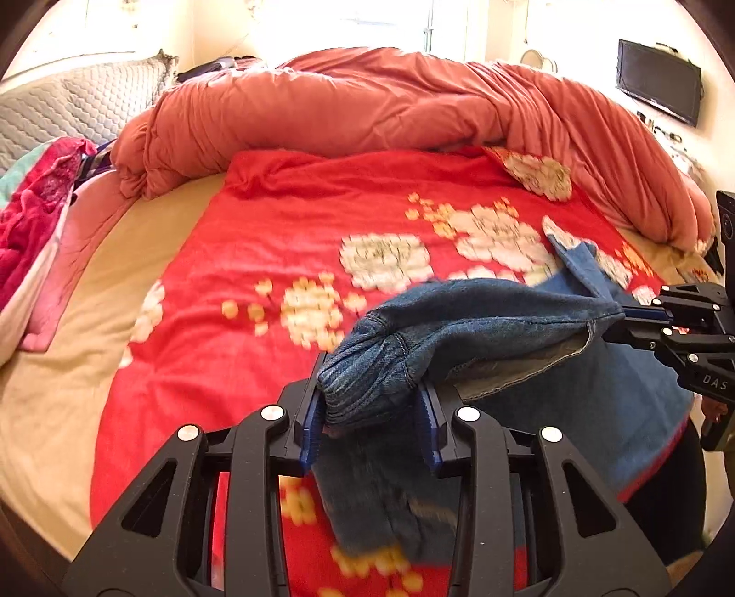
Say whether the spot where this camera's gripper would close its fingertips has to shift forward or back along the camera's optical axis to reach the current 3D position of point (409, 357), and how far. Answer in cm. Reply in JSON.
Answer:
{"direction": "back", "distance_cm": 3.4}

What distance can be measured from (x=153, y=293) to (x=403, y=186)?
16.96 inches

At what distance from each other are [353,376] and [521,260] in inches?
13.41

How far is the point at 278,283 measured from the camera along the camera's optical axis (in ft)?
0.965

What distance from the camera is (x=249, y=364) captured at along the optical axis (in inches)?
8.64

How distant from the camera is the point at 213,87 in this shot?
17.01 inches

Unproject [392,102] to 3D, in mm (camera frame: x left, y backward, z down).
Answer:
(-55, -500, -405)

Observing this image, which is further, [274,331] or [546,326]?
[274,331]

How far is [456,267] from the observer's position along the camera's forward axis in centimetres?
33.1

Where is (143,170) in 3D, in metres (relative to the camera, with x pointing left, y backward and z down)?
(0.562, -0.496, -0.308)

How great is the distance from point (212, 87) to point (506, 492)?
0.731 meters

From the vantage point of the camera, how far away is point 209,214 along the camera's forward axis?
395mm

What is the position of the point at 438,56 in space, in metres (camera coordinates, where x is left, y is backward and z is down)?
(-0.192, -0.538, -0.631)

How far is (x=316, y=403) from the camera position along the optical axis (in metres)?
0.085

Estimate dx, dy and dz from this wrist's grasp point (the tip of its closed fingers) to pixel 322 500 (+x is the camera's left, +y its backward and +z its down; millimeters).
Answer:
(26, -2, 88)

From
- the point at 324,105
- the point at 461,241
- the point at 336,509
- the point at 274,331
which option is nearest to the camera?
the point at 336,509

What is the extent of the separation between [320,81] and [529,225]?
1.595 ft

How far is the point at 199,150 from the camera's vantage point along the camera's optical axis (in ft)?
1.614

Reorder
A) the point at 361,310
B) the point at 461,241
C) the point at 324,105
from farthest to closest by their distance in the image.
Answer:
the point at 324,105 > the point at 461,241 > the point at 361,310

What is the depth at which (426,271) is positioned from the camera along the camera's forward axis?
1.062 ft

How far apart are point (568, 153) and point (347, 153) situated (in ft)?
1.767

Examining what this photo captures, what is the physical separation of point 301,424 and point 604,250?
0.556m

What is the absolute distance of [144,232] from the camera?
0.416 meters

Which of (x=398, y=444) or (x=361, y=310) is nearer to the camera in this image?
(x=398, y=444)

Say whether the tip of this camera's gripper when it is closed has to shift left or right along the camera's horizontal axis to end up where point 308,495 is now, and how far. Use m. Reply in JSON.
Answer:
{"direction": "left", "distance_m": 0.036}

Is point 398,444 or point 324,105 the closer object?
point 398,444

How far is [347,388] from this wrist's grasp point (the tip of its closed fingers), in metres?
0.041
